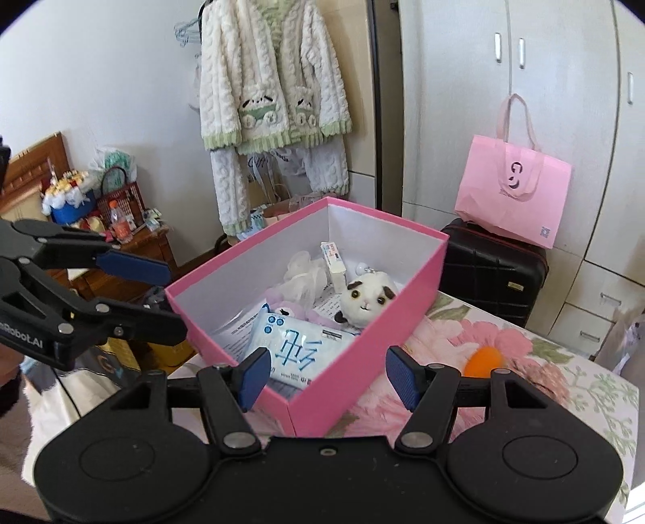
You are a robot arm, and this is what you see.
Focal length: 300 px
The real-world distance between point (x=299, y=307) and point (x=445, y=156) is approximately 78.6 cm.
Point (x=232, y=35) is at a depth of 64.8 cm.
Point (x=108, y=287) appears at a camera distance of 93.2 cm.
Of point (x=299, y=307) and point (x=435, y=190), the more remote from the camera is point (x=435, y=190).
